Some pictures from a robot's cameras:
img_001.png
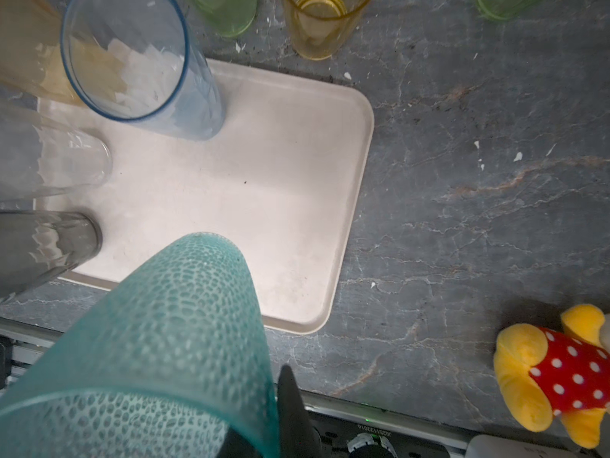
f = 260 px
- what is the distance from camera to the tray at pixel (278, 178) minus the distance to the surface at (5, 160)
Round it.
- Measured from the camera, the tray at pixel (278, 178) sits behind the surface at (5, 160) by 14 centimetres.
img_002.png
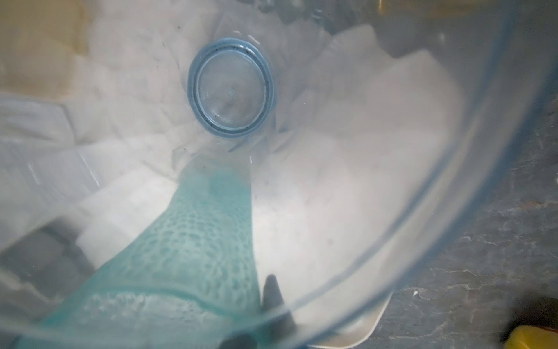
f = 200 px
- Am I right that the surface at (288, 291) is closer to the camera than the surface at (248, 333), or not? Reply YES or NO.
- NO.
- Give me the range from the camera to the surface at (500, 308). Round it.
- The distance from the camera to the surface at (500, 308) is 25 centimetres.
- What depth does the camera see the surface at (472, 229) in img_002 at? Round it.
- The distance from the camera to the surface at (472, 229) in img_002 is 21 centimetres.
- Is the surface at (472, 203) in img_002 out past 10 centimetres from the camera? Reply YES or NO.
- YES.
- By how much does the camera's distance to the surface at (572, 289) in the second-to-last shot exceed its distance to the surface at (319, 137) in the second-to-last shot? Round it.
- Relative to the surface at (319, 137) in the second-to-last shot, the surface at (572, 289) in the second-to-last shot is further back by 5 centimetres.
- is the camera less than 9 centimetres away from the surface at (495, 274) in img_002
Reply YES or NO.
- NO.
